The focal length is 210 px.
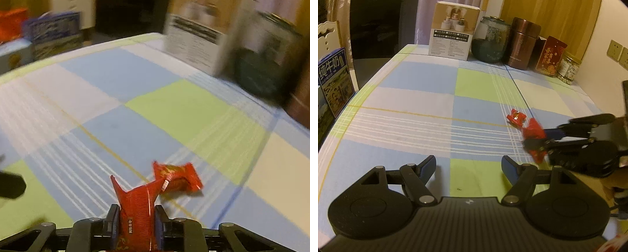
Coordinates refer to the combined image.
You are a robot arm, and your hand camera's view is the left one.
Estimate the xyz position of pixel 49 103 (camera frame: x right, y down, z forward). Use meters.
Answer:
(-0.131, -0.032, 0.252)

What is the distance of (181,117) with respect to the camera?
0.28 meters

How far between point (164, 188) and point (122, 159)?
0.167ft

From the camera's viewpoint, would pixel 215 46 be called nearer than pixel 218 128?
No

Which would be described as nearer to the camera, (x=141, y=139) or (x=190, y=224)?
(x=190, y=224)

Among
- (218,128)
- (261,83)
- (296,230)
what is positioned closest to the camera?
(296,230)

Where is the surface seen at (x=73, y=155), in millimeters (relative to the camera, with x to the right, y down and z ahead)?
(-77, 27, 194)

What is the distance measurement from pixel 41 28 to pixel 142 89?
588 mm

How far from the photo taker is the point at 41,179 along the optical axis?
0.542ft

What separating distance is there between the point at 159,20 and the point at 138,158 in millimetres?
589

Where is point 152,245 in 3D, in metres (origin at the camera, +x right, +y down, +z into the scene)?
(0.000, 0.067, 0.111)

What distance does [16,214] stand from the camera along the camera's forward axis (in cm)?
13.3

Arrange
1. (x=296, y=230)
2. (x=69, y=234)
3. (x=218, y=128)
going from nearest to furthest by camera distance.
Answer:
(x=69, y=234), (x=296, y=230), (x=218, y=128)

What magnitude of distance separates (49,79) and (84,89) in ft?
0.21

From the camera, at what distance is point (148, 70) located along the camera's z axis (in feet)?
1.23

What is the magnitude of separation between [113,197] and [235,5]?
364mm

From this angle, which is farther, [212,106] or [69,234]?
[212,106]

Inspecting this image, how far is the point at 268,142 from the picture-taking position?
283mm

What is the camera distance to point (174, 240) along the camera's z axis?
0.277ft

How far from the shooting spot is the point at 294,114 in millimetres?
361

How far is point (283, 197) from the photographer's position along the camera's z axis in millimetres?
205

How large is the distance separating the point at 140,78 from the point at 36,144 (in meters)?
0.20

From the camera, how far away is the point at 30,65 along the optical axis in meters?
0.33
